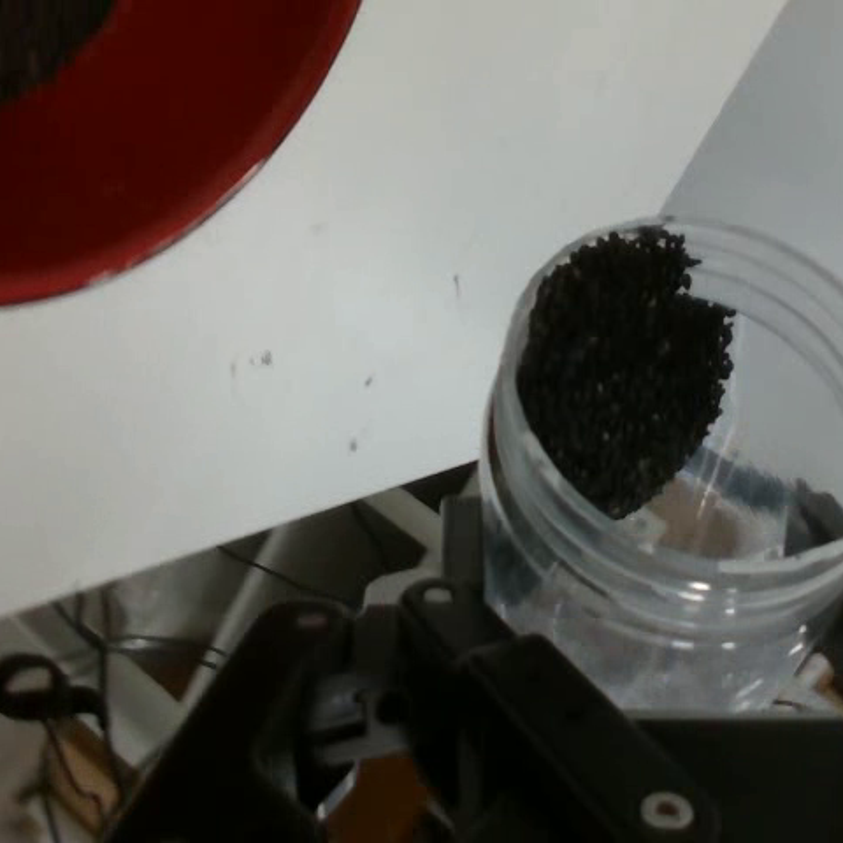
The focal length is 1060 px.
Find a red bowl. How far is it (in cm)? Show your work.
Pixel: (34, 201)
Edges: (74, 60), (187, 227)
Size in pixels = sqrt((187 - 74)^2 + (227 - 60)^2) = 202 px
Actual size ≈ 4.8 cm
Distance from the camera = focal length * actual size / size in pixels = 1060 * 4.8 / 202 = 25.2 cm
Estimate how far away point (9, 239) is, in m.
0.222
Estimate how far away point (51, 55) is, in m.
0.247
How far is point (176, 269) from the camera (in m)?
0.358
